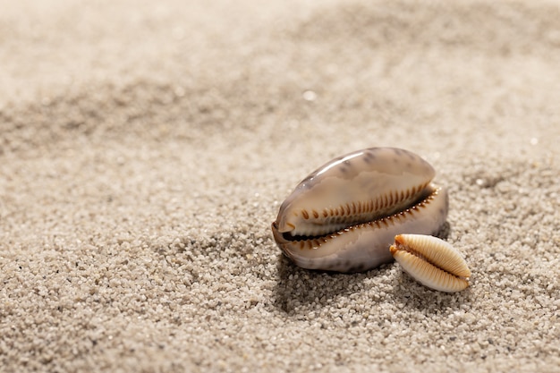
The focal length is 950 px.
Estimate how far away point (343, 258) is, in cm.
22.8
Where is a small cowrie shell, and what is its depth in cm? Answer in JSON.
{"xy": [431, 262], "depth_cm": 22.6}
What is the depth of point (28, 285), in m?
0.226
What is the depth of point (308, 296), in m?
0.227
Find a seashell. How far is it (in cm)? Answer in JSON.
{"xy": [358, 210], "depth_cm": 23.2}
